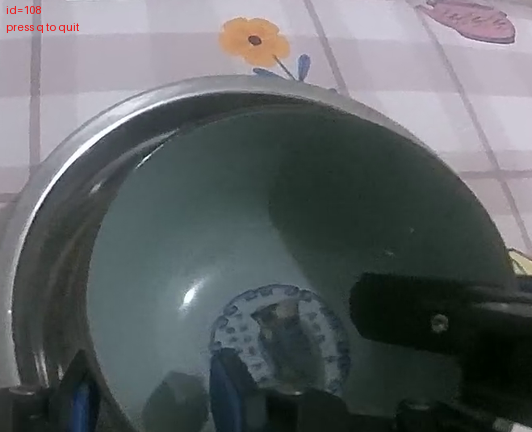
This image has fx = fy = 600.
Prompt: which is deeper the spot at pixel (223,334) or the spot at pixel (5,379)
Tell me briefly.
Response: Looks like the spot at pixel (223,334).

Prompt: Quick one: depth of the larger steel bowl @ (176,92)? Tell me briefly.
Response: Looks like 7.9 inches.

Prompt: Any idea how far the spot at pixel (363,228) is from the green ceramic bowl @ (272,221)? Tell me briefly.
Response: Somewhere around 1.2 inches.

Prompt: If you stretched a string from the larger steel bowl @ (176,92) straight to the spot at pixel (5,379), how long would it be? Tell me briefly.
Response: Around 4.3 inches, point to point.

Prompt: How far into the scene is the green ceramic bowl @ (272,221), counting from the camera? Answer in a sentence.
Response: The depth is 7.5 inches.

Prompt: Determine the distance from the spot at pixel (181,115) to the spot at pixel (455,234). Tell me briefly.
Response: About 3.9 inches.

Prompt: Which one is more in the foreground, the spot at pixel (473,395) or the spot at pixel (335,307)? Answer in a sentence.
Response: That's the spot at pixel (473,395).

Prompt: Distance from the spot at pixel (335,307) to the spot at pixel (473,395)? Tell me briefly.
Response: Close to 3.3 inches.

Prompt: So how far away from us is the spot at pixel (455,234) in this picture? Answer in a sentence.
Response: The camera is 7.6 inches from the spot at pixel (455,234).

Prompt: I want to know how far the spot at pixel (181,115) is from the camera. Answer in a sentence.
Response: The spot at pixel (181,115) sits about 8.0 inches away.

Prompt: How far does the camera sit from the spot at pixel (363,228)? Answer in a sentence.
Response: That's 7.6 inches.

